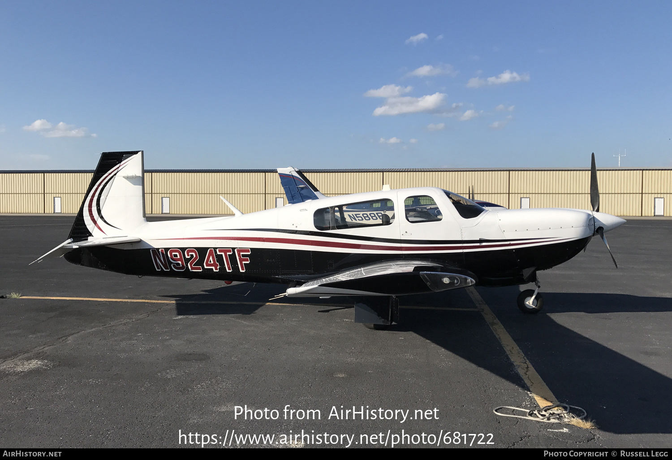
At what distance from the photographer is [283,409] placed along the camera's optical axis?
4.10 m

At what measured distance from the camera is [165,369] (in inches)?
200

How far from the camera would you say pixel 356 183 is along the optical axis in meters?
42.3

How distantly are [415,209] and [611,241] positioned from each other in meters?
17.3

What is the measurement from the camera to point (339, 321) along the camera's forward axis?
7.09m

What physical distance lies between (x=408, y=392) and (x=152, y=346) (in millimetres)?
3622

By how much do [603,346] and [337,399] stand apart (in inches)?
154

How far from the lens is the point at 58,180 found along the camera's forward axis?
4584 centimetres

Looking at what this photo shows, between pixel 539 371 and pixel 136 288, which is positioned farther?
pixel 136 288

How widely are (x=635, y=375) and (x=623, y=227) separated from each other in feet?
90.1

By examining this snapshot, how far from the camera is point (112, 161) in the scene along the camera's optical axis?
25.6 ft

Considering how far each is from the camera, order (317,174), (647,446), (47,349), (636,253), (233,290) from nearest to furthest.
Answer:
(647,446)
(47,349)
(233,290)
(636,253)
(317,174)

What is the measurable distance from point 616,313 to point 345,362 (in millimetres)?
5317

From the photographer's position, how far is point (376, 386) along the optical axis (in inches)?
181

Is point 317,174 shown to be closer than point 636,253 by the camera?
No

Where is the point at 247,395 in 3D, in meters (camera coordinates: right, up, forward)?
(-0.92, -1.73, 4.39)

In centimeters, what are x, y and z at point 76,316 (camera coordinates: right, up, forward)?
(-453, -152, 736)

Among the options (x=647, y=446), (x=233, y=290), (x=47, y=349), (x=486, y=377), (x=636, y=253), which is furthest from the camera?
(x=636, y=253)

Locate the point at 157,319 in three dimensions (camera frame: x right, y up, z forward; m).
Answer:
(-3.07, -1.53, 7.22)

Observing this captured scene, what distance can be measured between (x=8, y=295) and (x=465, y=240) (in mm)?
9244

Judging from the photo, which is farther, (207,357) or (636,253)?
(636,253)

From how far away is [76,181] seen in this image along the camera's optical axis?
45625 mm

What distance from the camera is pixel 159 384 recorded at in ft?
15.3
